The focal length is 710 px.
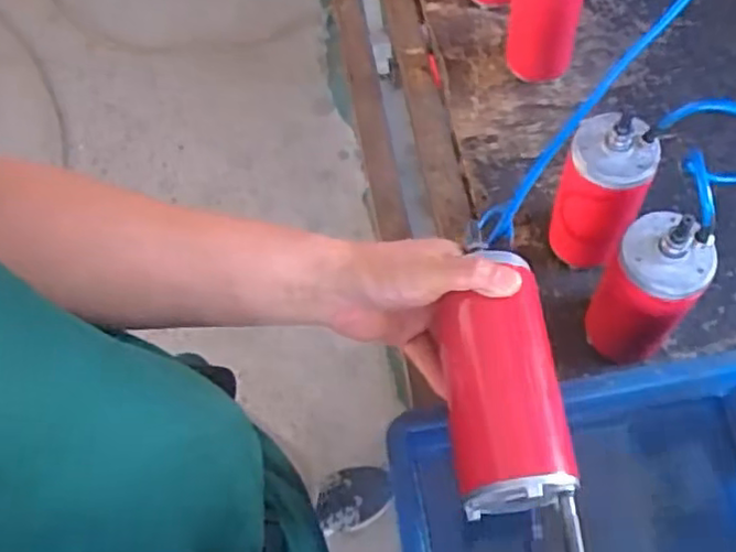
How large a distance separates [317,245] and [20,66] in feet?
5.548

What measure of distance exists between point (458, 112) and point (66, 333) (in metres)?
0.593

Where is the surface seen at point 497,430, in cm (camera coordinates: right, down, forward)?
(10.0, 11.9, 54.7)

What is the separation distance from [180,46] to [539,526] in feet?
5.271

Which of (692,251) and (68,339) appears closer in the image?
(68,339)

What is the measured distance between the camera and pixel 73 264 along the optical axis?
458mm

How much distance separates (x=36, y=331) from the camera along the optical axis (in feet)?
1.000

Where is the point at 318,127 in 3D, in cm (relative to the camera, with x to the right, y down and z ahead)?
(-11.8, -36.8, 177.1)

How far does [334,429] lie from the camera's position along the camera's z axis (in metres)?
1.439

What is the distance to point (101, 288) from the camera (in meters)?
0.466

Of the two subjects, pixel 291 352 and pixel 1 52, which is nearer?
pixel 291 352

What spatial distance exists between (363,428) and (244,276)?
0.981 m

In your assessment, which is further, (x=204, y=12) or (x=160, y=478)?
(x=204, y=12)

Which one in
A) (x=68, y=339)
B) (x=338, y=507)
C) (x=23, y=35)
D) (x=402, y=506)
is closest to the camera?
(x=68, y=339)

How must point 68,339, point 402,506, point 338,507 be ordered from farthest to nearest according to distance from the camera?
point 338,507 → point 402,506 → point 68,339

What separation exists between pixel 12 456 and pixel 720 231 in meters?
0.667

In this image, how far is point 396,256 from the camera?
1.659 feet

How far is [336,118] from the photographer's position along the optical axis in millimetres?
1743

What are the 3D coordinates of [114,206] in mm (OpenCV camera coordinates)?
(-159, -45, 472)

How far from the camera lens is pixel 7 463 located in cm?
26.6

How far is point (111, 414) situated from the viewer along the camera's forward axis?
1.054 ft

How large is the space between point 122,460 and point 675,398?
1.426 feet

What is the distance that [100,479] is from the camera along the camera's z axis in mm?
299
